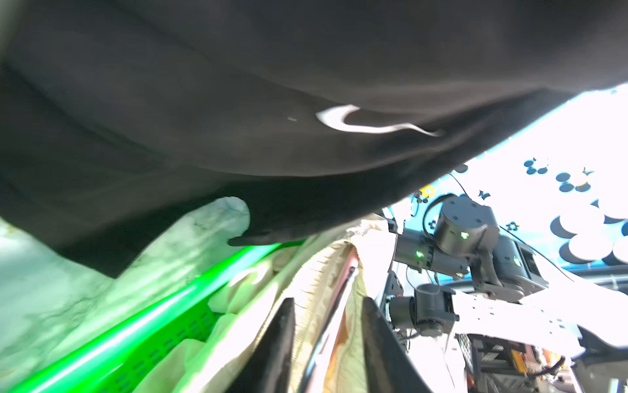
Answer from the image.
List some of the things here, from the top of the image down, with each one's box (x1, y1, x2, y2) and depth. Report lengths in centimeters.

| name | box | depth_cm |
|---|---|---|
| green plastic basket | [10, 245, 280, 393] | 20.5 |
| cream fabric garment | [134, 247, 299, 393] | 23.5 |

